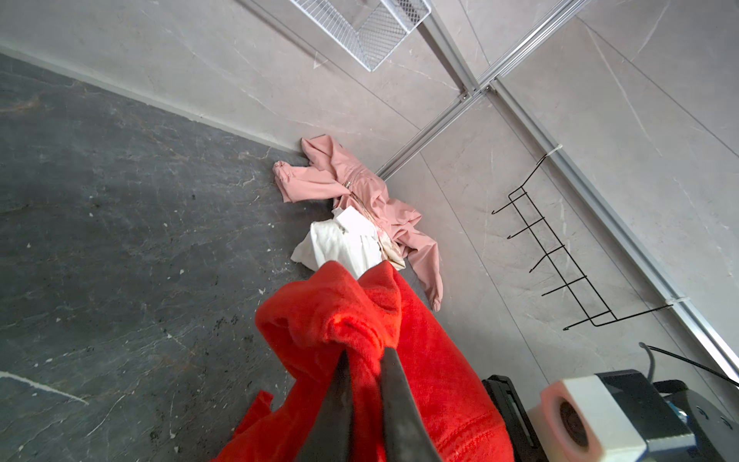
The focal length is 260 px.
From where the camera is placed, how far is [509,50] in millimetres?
719

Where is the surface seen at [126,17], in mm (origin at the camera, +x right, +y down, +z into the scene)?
(-360, -280, 382)

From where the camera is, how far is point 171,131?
0.443 metres

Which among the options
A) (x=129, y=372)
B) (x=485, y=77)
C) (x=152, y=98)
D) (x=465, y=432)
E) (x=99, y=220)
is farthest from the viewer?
(x=485, y=77)

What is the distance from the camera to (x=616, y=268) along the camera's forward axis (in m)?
0.573

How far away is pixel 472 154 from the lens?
0.792 metres

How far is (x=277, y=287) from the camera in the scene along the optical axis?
17.25 inches

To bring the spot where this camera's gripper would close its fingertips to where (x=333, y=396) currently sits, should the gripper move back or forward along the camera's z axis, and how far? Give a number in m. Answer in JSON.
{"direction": "back", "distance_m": 0.022}

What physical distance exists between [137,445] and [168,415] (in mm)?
28

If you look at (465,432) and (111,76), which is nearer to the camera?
(465,432)

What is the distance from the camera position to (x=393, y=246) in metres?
0.667

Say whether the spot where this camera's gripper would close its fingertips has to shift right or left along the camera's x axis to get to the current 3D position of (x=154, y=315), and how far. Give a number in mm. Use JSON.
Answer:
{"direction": "left", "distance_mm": 251}

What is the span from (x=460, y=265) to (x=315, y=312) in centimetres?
76.3

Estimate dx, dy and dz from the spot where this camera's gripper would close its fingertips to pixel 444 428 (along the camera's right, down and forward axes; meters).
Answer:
(0.046, 0.065, 0.060)

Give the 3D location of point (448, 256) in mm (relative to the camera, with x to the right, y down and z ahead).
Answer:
(250, 106, 813)

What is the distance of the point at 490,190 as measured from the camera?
752 millimetres

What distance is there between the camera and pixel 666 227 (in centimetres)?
53.4

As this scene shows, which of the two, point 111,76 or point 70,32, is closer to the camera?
point 70,32

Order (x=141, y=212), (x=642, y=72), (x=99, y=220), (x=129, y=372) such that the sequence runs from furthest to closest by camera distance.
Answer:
(x=642, y=72)
(x=141, y=212)
(x=99, y=220)
(x=129, y=372)

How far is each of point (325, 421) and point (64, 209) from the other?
1.347 feet

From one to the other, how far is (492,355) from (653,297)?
1.191 ft

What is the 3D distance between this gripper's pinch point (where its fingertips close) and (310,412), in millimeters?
29

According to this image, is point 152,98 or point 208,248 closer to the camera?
point 208,248

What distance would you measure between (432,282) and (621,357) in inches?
16.81

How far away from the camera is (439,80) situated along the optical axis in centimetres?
71.2

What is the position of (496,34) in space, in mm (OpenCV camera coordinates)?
(325, -442, 660)

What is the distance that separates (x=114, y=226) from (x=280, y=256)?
0.225 metres
